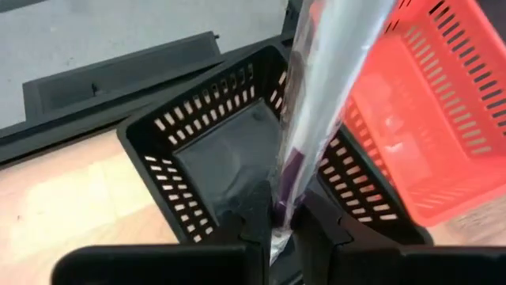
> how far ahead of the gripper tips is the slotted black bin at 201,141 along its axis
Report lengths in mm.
I'd say 86 mm.
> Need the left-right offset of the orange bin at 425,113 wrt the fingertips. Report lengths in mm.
About 132 mm right.
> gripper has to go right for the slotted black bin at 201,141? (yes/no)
No
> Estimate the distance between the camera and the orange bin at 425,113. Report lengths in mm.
About 212 mm from the camera.
